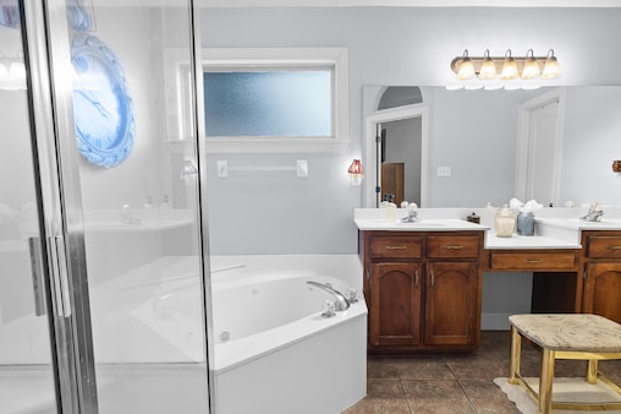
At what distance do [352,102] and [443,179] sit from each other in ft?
2.88

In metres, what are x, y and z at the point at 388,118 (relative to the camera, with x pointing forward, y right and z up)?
(2.66, 0.57, 0.64)

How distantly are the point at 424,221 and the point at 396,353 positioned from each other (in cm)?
96

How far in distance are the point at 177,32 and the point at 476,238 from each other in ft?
6.27

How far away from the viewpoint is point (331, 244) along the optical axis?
2766 millimetres

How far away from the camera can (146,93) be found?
108 centimetres

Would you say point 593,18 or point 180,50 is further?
point 593,18

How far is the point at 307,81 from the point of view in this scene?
272cm

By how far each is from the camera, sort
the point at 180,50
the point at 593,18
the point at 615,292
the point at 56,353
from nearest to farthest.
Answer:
the point at 56,353 → the point at 180,50 → the point at 615,292 → the point at 593,18

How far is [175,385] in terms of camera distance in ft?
3.62

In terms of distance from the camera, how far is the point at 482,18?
8.58 feet

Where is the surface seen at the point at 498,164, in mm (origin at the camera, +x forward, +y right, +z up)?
(2615, 1390, 309)

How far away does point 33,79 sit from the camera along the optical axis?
24.1 inches

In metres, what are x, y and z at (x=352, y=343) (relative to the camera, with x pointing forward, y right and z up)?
(1.85, 0.22, -0.71)

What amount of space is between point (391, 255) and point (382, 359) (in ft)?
2.31

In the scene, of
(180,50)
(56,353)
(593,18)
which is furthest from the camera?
(593,18)

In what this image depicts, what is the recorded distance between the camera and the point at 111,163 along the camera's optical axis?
3.20 ft

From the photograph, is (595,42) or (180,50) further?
(595,42)

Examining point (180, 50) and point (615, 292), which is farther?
point (615, 292)

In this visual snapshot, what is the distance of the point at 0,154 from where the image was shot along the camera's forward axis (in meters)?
0.68

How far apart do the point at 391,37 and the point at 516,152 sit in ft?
4.05

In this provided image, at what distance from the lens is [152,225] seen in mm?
1063

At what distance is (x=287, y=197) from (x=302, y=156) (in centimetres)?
33
